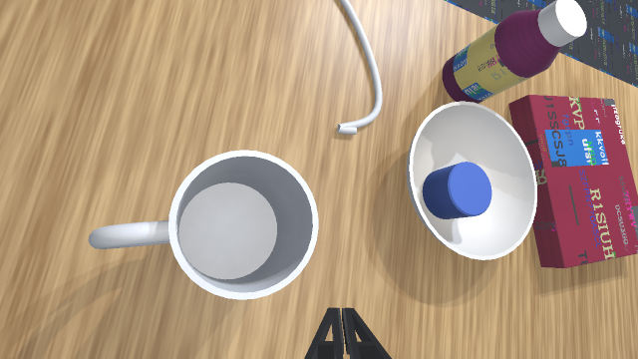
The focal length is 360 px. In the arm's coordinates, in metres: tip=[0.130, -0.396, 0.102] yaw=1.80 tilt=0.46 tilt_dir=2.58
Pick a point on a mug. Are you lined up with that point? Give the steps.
Mug: pixel (232, 225)
Going straight down, the gripper lands at: (271, 284)
Gap right in the image: about -0.029 m
Gap up in the image: about 0.038 m
Image right, in the arm's axes = (cos(yaw), sin(yaw)) = (cos(1.80), sin(1.80)) = (-0.227, 0.974)
Image up, in the arm's axes = (-sin(yaw), cos(yaw)) = (-0.974, -0.227)
Move = gap right * image right + gap up * image up = -0.029 * (-0.227, 0.974) + 0.038 * (-0.974, -0.227) = (-0.030, -0.037) m
New position = tip + move = (0.130, -0.396) + (-0.030, -0.037) = (0.100, -0.433) m
Length of the move = sqrt((-0.030)^2 + (-0.037)^2) = 0.048 m
Lined up (within 0.02 m)? 0.048 >= 0.02, so no
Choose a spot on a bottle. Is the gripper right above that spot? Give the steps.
Bottle: pixel (512, 51)
Going straight down, the gripper lands at: (271, 284)
Gap right in the image: about 0.157 m
Gap up in the image: about 0.170 m
Image right, in the arm's axes = (cos(yaw), sin(yaw)) = (cos(1.80), sin(1.80)) = (-0.227, 0.974)
Image up, in the arm's axes = (-sin(yaw), cos(yaw)) = (-0.974, -0.227)
Move = gap right * image right + gap up * image up = 0.157 * (-0.227, 0.974) + 0.170 * (-0.974, -0.227) = (-0.201, 0.114) m
New position = tip + move = (0.130, -0.396) + (-0.201, 0.114) = (-0.071, -0.282) m
Length of the move = sqrt((-0.201)^2 + 0.114^2) = 0.231 m
Lined up (within 0.02 m)? 0.231 >= 0.02, so no
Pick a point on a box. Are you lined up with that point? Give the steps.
Box: pixel (578, 179)
Going straight down, the gripper lands at: (271, 284)
Gap right in the image: about 0.283 m
Gap up in the image: about 0.094 m
Image right, in the arm's axes = (cos(yaw), sin(yaw)) = (cos(1.80), sin(1.80)) = (-0.227, 0.974)
Image up, in the arm's axes = (-sin(yaw), cos(yaw)) = (-0.974, -0.227)
Move = gap right * image right + gap up * image up = 0.283 * (-0.227, 0.974) + 0.094 * (-0.974, -0.227) = (-0.156, 0.254) m
New position = tip + move = (0.130, -0.396) + (-0.156, 0.254) = (-0.026, -0.142) m
Length of the move = sqrt((-0.156)^2 + 0.254^2) = 0.298 m
Lined up (within 0.02 m)? 0.298 >= 0.02, so no
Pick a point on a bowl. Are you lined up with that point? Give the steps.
Bowl: pixel (502, 166)
Going straight down, the gripper lands at: (271, 284)
Gap right in the image: about 0.200 m
Gap up in the image: about 0.100 m
Image right, in the arm's axes = (cos(yaw), sin(yaw)) = (cos(1.80), sin(1.80)) = (-0.227, 0.974)
Image up, in the arm's axes = (-sin(yaw), cos(yaw)) = (-0.974, -0.227)
Move = gap right * image right + gap up * image up = 0.200 * (-0.227, 0.974) + 0.100 * (-0.974, -0.227) = (-0.143, 0.172) m
New position = tip + move = (0.130, -0.396) + (-0.143, 0.172) = (-0.013, -0.224) m
Length of the move = sqrt((-0.143)^2 + 0.172^2) = 0.224 m
Lined up (within 0.02 m)? 0.224 >= 0.02, so no
